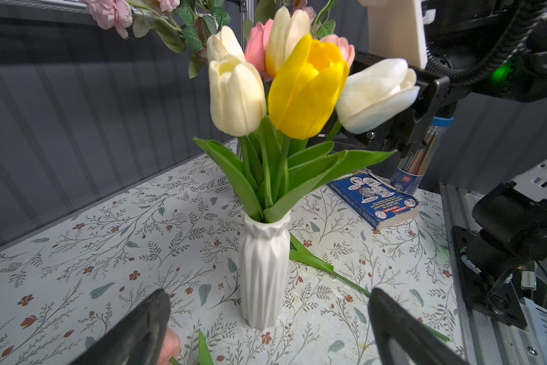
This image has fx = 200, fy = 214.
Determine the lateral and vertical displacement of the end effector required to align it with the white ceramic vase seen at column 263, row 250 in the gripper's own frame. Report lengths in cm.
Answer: Left: 0.3 centimetres, then down: 6.2 centimetres.
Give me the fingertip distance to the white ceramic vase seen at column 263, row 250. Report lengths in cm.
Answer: Around 11.2 centimetres.
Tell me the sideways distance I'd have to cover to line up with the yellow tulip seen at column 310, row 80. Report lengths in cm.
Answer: Right: 1.9 centimetres.
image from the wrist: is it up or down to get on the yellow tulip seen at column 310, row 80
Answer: Up.
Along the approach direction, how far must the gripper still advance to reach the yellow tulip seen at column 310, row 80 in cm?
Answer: Around 3.5 centimetres.
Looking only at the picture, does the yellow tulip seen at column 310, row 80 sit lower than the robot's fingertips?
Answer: No.
